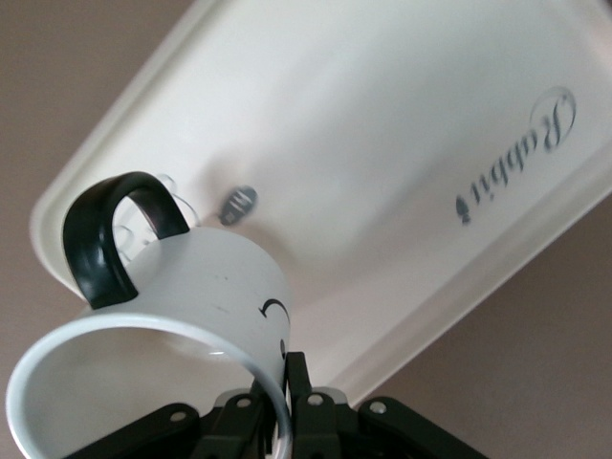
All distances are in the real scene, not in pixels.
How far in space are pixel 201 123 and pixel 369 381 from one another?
0.190 meters

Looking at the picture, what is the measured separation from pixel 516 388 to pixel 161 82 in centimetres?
29.2

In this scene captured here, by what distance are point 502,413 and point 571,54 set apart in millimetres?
226

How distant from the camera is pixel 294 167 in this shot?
0.209 meters

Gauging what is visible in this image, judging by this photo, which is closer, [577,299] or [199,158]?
[199,158]

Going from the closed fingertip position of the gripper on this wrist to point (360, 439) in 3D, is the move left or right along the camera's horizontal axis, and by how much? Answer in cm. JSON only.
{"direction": "right", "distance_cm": 2.5}

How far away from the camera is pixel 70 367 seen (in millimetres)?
137

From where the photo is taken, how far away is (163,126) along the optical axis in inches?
8.02

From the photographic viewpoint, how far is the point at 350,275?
0.740 ft

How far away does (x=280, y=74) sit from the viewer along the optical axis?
196 mm

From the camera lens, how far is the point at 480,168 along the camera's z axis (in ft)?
0.685

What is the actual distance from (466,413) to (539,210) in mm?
145

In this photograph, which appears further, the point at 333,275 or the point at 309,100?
the point at 333,275

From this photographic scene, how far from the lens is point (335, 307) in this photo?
231 millimetres

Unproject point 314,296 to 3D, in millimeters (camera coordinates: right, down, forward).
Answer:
(3, 39, 229)

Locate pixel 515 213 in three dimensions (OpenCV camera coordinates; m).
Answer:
(0.121, -0.012, 0.215)

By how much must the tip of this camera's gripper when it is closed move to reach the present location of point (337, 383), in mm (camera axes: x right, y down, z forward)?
(29, 37, 80)

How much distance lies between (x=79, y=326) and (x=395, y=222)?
0.165 meters

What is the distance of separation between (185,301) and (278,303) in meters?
0.047

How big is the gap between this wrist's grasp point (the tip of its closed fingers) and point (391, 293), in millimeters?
92

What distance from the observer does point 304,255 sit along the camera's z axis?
0.222m

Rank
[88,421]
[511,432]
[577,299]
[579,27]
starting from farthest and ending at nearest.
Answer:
[511,432], [577,299], [579,27], [88,421]

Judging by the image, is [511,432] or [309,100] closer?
[309,100]

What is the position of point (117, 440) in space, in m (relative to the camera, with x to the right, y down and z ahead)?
(-0.051, 0.055, 0.098)

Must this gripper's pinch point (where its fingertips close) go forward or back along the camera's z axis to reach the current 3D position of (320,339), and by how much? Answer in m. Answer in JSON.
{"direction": "forward", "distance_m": 0.073}

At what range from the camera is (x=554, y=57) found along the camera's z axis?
0.193 m

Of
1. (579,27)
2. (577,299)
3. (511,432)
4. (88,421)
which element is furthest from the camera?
(511,432)
